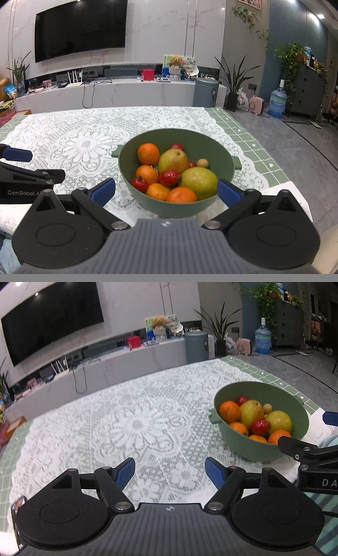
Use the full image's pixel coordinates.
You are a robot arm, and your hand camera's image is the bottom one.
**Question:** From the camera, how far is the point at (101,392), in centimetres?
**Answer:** 56.5 centimetres

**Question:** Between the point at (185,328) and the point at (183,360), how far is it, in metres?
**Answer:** 0.467 metres

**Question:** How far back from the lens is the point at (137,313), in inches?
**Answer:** 56.4 inches

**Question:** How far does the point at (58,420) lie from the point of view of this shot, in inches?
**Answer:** 18.3 inches

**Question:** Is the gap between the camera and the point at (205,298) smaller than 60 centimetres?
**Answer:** Nope

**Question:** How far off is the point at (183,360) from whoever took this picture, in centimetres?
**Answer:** 168.8 centimetres

